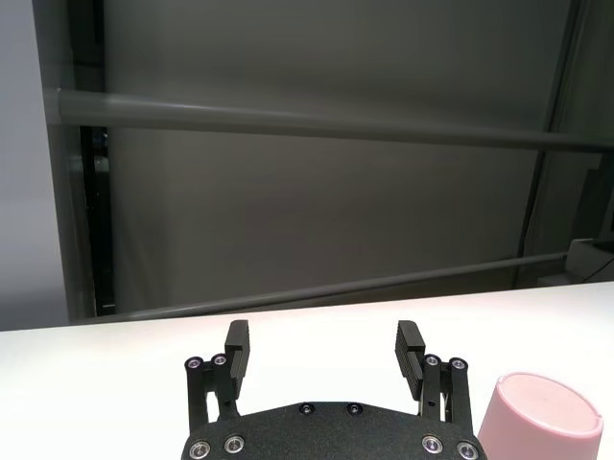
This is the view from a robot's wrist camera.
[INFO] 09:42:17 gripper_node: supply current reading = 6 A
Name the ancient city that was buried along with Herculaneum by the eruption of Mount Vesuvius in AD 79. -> Pompeii was buried by that eruption.
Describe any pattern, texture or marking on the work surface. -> It looks plain, smooth and bright white, with no visible pattern or markings.
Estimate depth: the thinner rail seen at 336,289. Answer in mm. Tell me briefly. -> The depth is 841 millimetres.
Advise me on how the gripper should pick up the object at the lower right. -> Center the open jaws around its tapered sides and close gently, since it may slip or be squeezed out of shape.
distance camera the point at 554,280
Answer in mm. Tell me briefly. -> I'd say 1116 millimetres.
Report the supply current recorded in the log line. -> 6 A
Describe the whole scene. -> A black two-fingered gripper reaches over a bright white surface, with a pink tapered object at the lower right. Behind the surface are a large dark grey panel and two rails running across the view, with a pale upright panel at the left edge.
